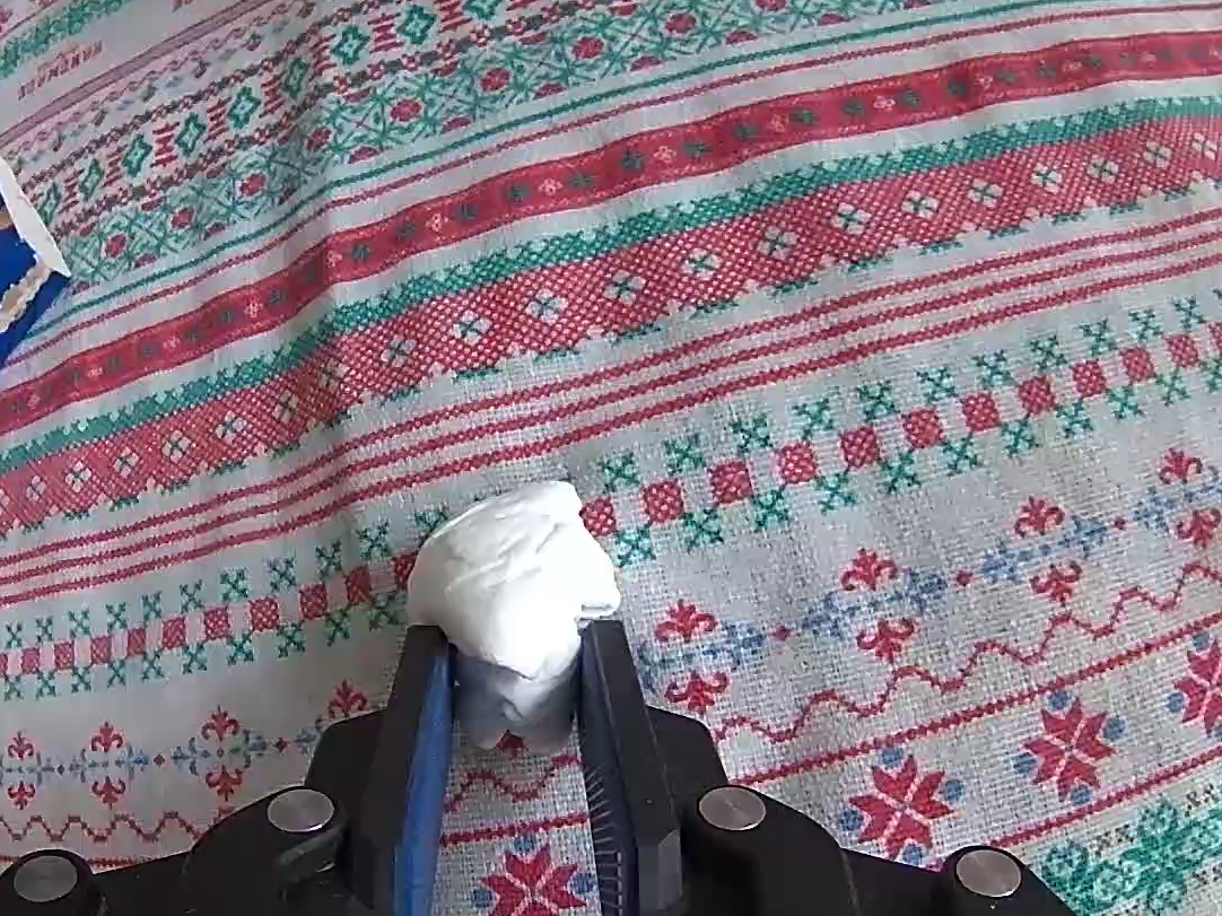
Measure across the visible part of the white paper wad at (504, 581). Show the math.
Real span: about 3.6 cm
Edge pixels: (468, 507), (572, 718)
Apparent span = sqrt((572 - 468)^2 + (718 - 507)^2) = 235 px
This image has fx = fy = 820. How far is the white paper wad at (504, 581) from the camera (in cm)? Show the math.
Distance from the camera = focal length * real span / apparent span = 820 * 3.6 / 235 = 12.6 cm
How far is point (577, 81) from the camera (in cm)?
17.3
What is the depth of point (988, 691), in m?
0.11
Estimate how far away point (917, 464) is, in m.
0.12
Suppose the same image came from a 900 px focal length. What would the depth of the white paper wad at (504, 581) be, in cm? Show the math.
Distance from the camera = focal length * real span / apparent span = 900 * 3.6 / 235 = 13.8 cm
